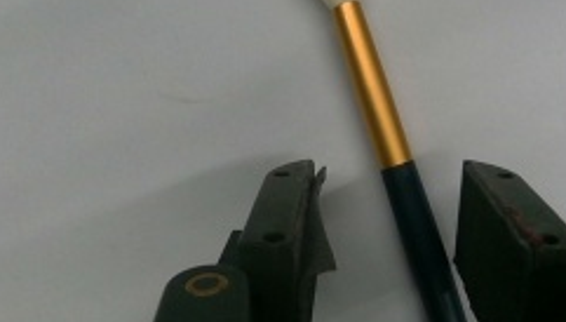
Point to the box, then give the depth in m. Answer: No box in view.
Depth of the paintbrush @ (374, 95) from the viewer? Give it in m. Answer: 0.11 metres.
